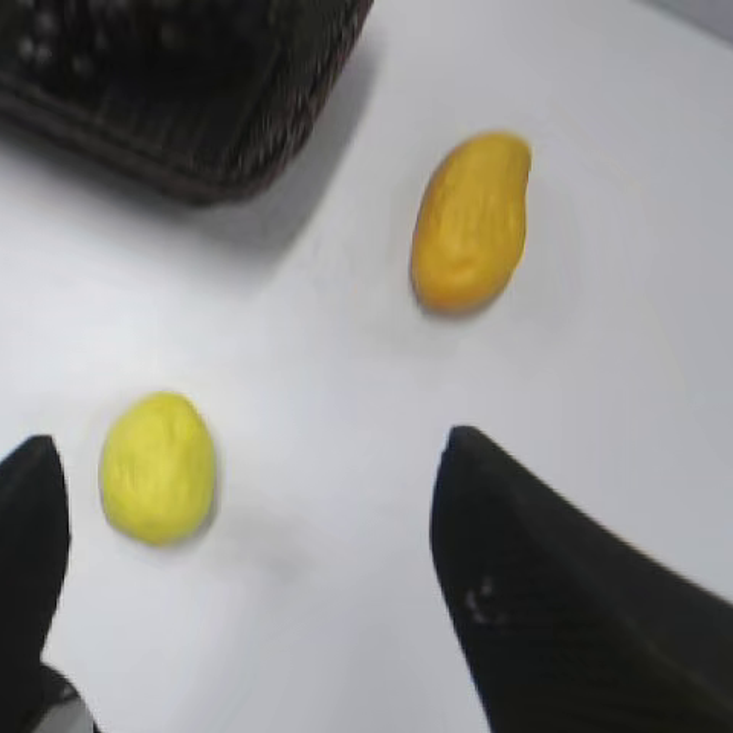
Input: I need to line up with the yellow oval fruit near (156, 466). How far sideways? (Unit: millimeters) Answer in a sentence.
Output: The off-center distance of the yellow oval fruit near (156, 466) from the gripper centerline is 47 mm to the left.
Input: What lateral correction lines the TCP up with the orange oval fruit near (472, 222)? (Unit: millimeters) Answer in a sentence.
Output: Seen from the wrist camera, the orange oval fruit near (472, 222) is offset from the fingertips by 128 mm to the right.
Input: What advance is still needed to bring the fingertips level with the yellow oval fruit near (156, 466)? (Unit: millimeters) Answer in a sentence.
Output: The gripper's remaining advance to be level with the yellow oval fruit near (156, 466) is 221 mm.
